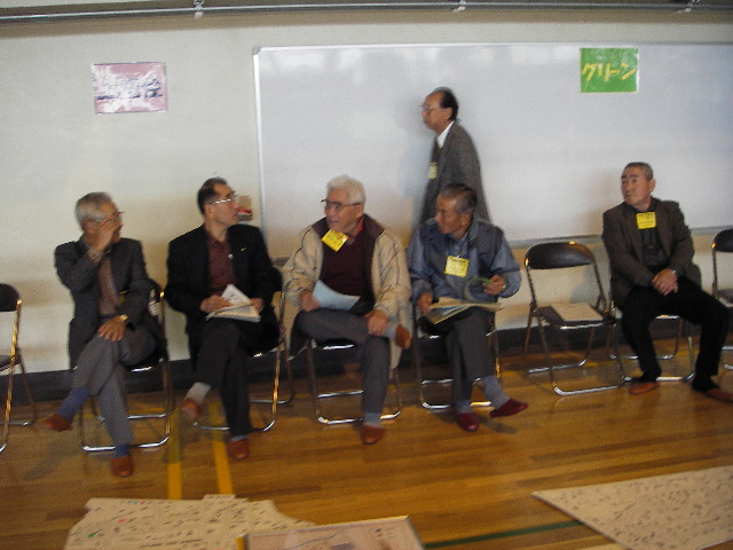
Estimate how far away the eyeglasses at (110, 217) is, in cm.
387.8
